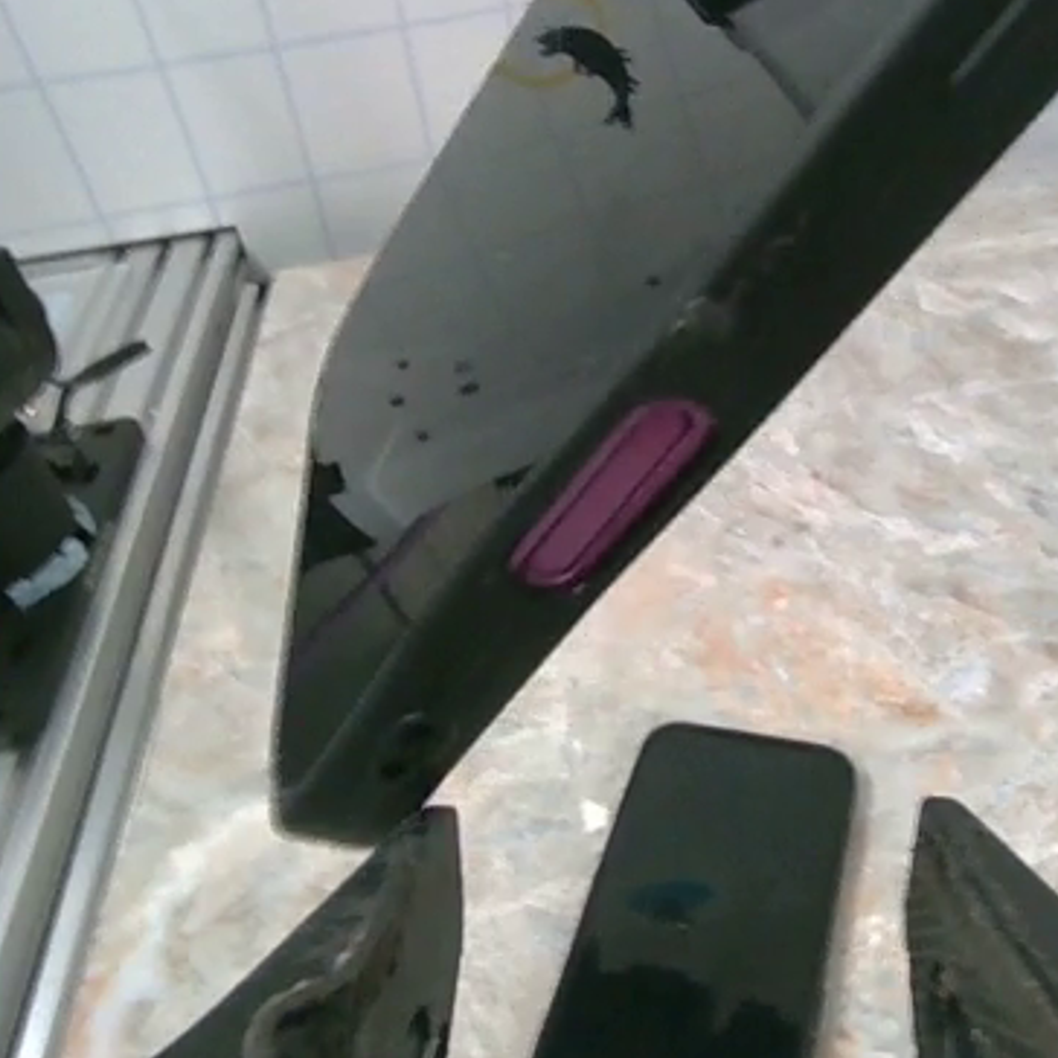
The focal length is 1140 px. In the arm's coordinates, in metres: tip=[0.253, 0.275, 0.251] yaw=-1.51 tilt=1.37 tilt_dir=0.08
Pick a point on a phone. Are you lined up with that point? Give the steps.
Phone: pixel (675, 1042)
Going straight down, the gripper lands at: (689, 864)
Error right in the image ≈ -0.021 m
Error up in the image ≈ 0.092 m (measured in the arm's xy plane; from this camera angle, the point appears below the landing spot)
Image right, in the arm's axes = (cos(yaw), sin(yaw)) = (cos(-1.51), sin(-1.51)) = (0.061, -0.998)
Image up, in the arm's axes = (-sin(yaw), cos(yaw)) = (0.998, 0.061)
Move = error right × image right + error up × image up = -0.021 × (0.061, -0.998) + 0.092 × (0.998, 0.061) = (0.091, 0.027) m
Goal = tip + move = (0.253, 0.275) + (0.091, 0.027) = (0.344, 0.302) m
Distance to move = √(0.091² + 0.027²) = 0.095 m
Lined up (within 0.02 m)? 0.095 ≥ 0.02, so no
